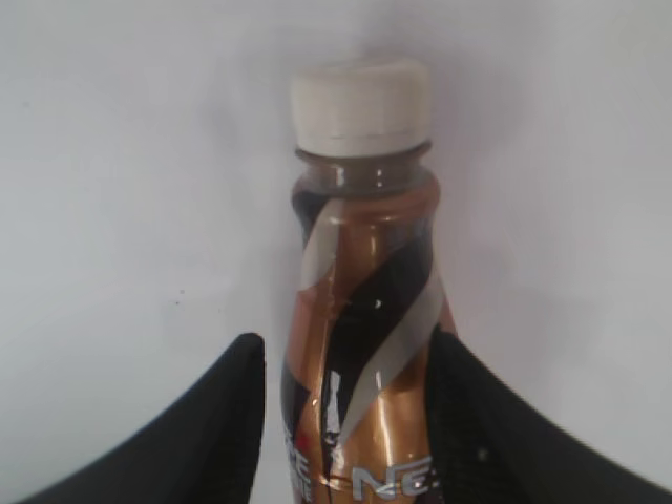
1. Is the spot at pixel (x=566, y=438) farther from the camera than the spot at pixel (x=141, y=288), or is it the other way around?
Depth comparison of the spot at pixel (x=566, y=438) and the spot at pixel (x=141, y=288): the farther is the spot at pixel (x=141, y=288).
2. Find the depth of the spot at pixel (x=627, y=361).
From the lens, the spot at pixel (x=627, y=361) is about 183 millimeters away.
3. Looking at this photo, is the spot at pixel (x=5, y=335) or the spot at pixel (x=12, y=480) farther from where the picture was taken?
Comparing the spot at pixel (x=12, y=480) and the spot at pixel (x=5, y=335), the more distant object is the spot at pixel (x=12, y=480).
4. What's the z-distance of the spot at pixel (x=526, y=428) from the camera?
Along the camera's viewing axis, the spot at pixel (x=526, y=428) is 80 millimeters out.
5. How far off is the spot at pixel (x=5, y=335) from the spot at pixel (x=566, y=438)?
The vector from the spot at pixel (x=566, y=438) to the spot at pixel (x=5, y=335) has a length of 184 millimeters.
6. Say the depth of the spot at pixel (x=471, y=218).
From the lens, the spot at pixel (x=471, y=218) is about 159 millimeters away.
